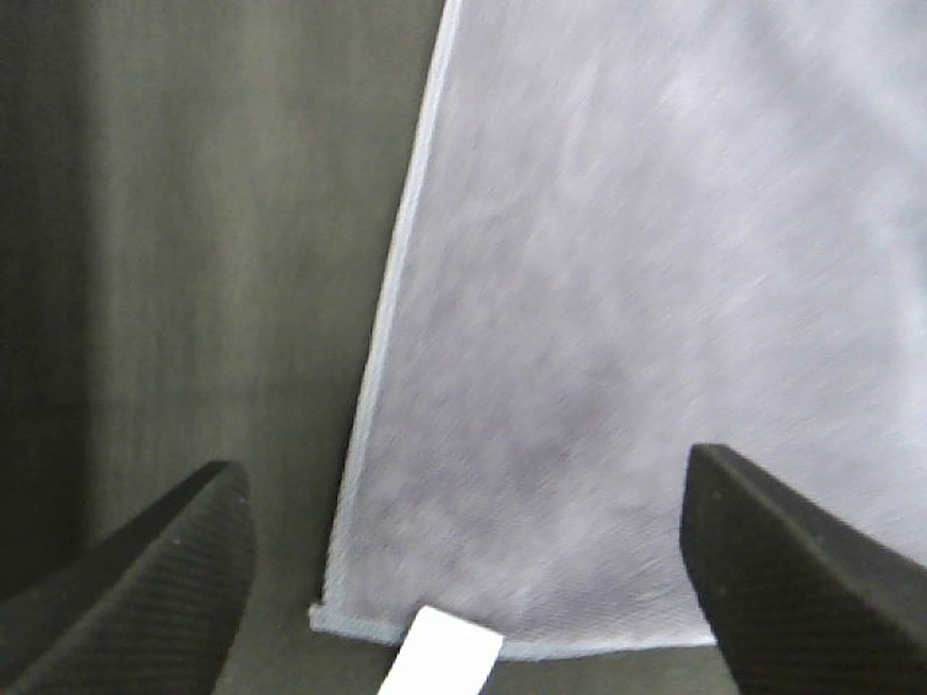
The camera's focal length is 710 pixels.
What is the distance that the fingertips are from the small white tag?
a: 253mm
b: 57mm
c: 120mm
c
